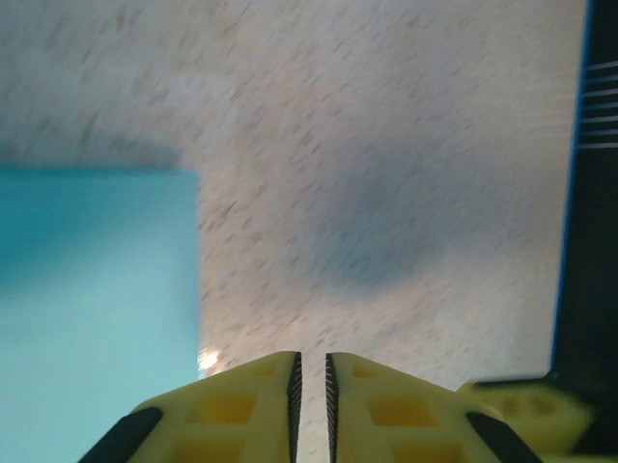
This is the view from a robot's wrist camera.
What is the distance between the camera and pixel (200, 149)? Roughly is fine.

Roughly 16 cm.

Say the depth of pixel (99, 25). Roughly is fine.

It's roughly 13 cm from the lens.

Depth estimate for pixel (52, 211), please. Roughly is fine.

The depth is 12 cm.

Pixel (188, 124) is how far from the camera? Roughly is fine.

The camera is 15 cm from pixel (188, 124).

